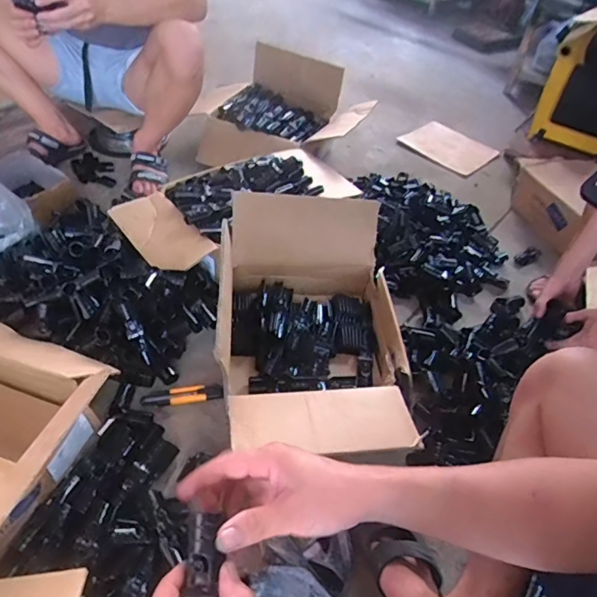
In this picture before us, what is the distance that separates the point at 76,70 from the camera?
1.450m

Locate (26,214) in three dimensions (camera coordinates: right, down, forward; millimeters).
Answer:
(-615, -189, 1124)

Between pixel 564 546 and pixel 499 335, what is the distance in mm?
687

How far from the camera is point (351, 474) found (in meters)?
0.402

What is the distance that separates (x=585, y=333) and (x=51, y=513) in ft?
3.364

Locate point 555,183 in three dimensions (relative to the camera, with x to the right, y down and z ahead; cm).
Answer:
(76.5, -34.1, 143.6)

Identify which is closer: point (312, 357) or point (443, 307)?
point (312, 357)

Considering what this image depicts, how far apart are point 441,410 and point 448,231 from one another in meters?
0.571

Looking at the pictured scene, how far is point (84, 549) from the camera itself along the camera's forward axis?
688 mm

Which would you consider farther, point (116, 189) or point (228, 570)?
point (116, 189)

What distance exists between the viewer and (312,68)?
1550mm

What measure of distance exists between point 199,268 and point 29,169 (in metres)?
0.634

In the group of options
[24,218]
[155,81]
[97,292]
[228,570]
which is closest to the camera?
[228,570]

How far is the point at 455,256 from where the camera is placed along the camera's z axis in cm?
121.8

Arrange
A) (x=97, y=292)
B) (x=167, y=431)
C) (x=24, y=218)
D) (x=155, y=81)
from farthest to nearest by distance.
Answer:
(x=155, y=81) > (x=24, y=218) > (x=97, y=292) > (x=167, y=431)

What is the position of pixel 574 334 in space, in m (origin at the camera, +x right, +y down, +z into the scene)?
(0.577, 0.075, 0.988)

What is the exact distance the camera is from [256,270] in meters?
1.025

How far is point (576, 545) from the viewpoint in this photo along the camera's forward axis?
40.2cm

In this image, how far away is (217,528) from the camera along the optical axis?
382mm

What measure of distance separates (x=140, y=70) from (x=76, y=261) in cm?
61.1

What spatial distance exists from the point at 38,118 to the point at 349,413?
1.289 metres

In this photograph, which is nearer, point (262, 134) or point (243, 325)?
point (243, 325)

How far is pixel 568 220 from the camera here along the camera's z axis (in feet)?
4.486
